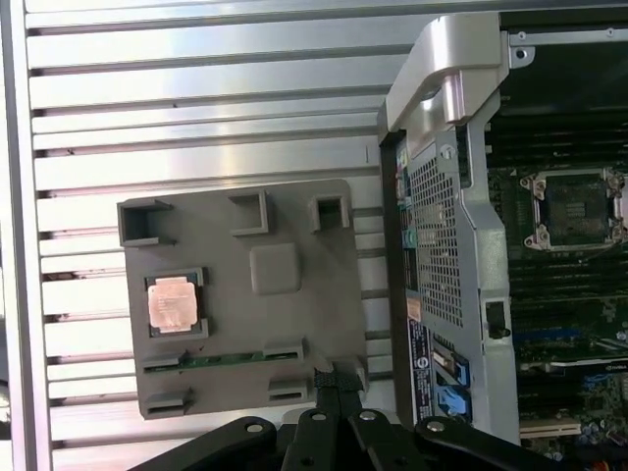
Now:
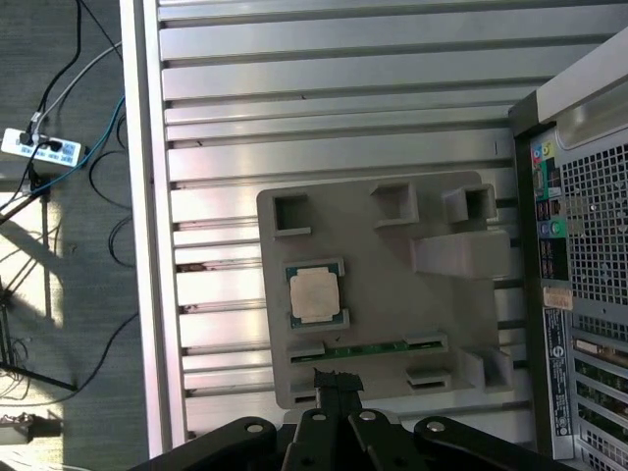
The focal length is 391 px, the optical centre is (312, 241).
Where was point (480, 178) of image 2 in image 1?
[347, 186]
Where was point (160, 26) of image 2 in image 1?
[28, 34]
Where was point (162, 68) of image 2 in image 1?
[30, 76]
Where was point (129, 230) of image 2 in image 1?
hidden
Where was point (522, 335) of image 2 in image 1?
[388, 345]
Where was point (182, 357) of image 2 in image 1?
[47, 366]
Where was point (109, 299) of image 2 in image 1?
hidden
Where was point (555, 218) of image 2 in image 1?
[410, 228]
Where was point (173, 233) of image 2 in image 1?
[39, 242]
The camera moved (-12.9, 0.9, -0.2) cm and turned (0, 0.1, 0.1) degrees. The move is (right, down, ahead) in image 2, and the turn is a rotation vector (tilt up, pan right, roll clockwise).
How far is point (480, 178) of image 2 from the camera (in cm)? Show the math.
Match in image 1: (347, 186)
Lens distortion: small
With the camera's turn undone = (347, 186) rotated by (0, -0.1, -0.1) degrees = (346, 186)
Parallax in x = 346 - 480 = -134 px
Pixels from centre = 346 - 312 = 34 px
Depth = (focal length * move right - pixels from centre * move ahead) / parallax = (391 * (-12.9) - 34 * (-0.2)) / (-134) = (-5043.9 - (-6.8)) / (-134) = -5037.1 / (-134) = 37.6 cm
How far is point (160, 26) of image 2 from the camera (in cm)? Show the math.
Match in image 1: (28, 34)
Lens distortion: small
With the camera's turn undone = (28, 34) rotated by (0, -0.1, -0.1) degrees = (27, 34)
Parallax in x = 27 - 160 = -133 px
Pixels from centre = 27 - 312 = -285 px
Depth = (focal length * move right - pixels from centre * move ahead) / parallax = (391 * (-12.9) - (-285) * (-0.2)) / (-133) = (-5043.9 - 57) / (-133) = -5100.9 / (-133) = 38.4 cm
